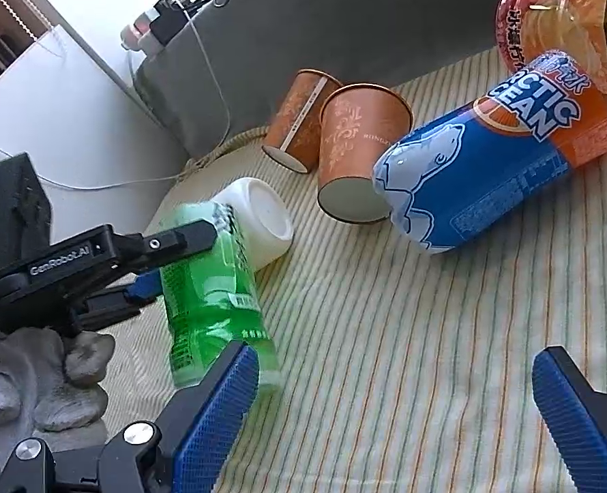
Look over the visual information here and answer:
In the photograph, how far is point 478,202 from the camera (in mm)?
188

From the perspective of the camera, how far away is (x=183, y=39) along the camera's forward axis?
0.54 m

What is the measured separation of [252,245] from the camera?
31.5 centimetres

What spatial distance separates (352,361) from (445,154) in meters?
0.12

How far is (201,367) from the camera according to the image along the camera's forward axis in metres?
0.21

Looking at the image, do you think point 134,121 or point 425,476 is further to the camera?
point 134,121

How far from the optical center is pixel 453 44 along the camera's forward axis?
391 millimetres

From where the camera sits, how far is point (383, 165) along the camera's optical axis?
0.21 metres

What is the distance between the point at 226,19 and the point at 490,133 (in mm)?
429

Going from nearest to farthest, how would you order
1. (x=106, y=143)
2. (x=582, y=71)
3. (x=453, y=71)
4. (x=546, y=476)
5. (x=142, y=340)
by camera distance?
1. (x=546, y=476)
2. (x=582, y=71)
3. (x=453, y=71)
4. (x=142, y=340)
5. (x=106, y=143)

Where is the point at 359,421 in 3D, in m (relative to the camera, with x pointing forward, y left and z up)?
(0.200, -0.026, -0.089)

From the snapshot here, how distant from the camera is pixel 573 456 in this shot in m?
0.07

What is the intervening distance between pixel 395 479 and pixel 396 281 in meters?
0.12

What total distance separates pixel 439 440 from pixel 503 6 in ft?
0.82

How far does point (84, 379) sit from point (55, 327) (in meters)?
0.04

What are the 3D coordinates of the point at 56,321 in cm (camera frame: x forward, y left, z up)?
(21.6, 14.9, -4.3)

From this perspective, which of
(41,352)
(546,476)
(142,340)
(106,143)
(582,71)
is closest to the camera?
(546,476)

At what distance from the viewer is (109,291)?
10.65 inches

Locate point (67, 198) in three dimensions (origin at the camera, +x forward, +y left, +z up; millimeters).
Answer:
(621, 401, 76)

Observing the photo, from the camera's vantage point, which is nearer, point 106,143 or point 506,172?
point 506,172

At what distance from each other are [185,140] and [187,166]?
0.155ft

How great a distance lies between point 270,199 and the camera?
34.3 centimetres
